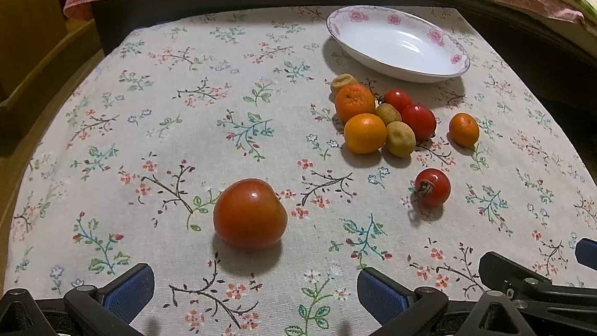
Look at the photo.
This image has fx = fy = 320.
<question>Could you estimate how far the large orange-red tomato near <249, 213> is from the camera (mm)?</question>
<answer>That's 173 millimetres.</answer>
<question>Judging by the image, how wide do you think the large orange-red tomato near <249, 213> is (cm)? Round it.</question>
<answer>Roughly 4 centimetres.</answer>
